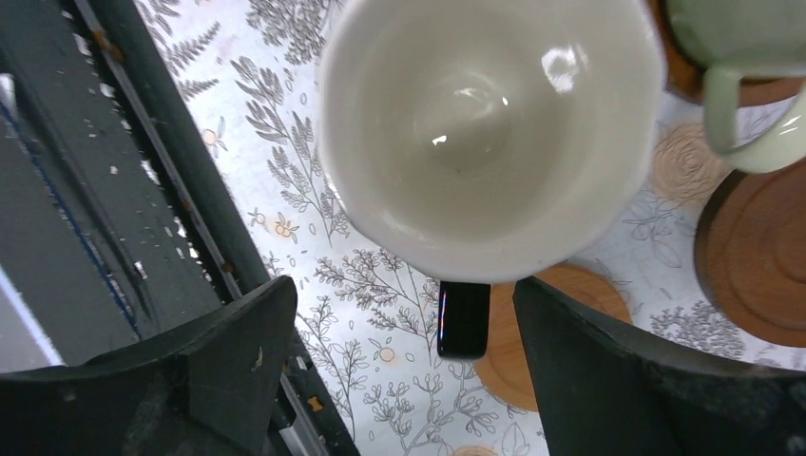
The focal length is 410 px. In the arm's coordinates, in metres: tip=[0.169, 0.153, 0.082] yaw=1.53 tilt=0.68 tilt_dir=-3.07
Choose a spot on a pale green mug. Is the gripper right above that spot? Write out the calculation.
Pale green mug: pixel (742, 35)
Going straight down, the gripper lands at: (419, 236)
Gap right in the picture ≈ 0.123 m
Gap up in the picture ≈ 0.088 m
Picture right, in the arm's axes = (cos(yaw), sin(yaw)) = (cos(1.53), sin(1.53)) = (0.041, 0.999)
Picture up, in the arm's axes = (-sin(yaw), cos(yaw)) = (-0.999, 0.041)
Move = gap right * picture right + gap up * picture up = 0.123 * (0.041, 0.999) + 0.088 * (-0.999, 0.041) = (-0.083, 0.126) m
Target = tip + move = (0.169, 0.153) + (-0.083, 0.126) = (0.086, 0.279) m
Length of the move = sqrt((-0.083)^2 + 0.126^2) = 0.151 m
Lined up (within 0.02 m)? 0.151 >= 0.02, so no
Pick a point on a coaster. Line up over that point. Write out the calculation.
Coaster: pixel (502, 368)
Going straight down, the gripper lands at: (419, 236)
Gap right in the picture ≈ 0.048 m
Gap up in the picture ≈ -0.076 m
Picture right, in the arm's axes = (cos(yaw), sin(yaw)) = (cos(1.53), sin(1.53)) = (0.041, 0.999)
Picture up, in the arm's axes = (-sin(yaw), cos(yaw)) = (-0.999, 0.041)
Move = gap right * picture right + gap up * picture up = 0.048 * (0.041, 0.999) + (-0.076) * (-0.999, 0.041) = (0.078, 0.045) m
Target = tip + move = (0.169, 0.153) + (0.078, 0.045) = (0.247, 0.198) m
Length of the move = sqrt(0.078^2 + 0.045^2) = 0.090 m
Lined up already (within 0.02 m)? 0.090 >= 0.02, so no
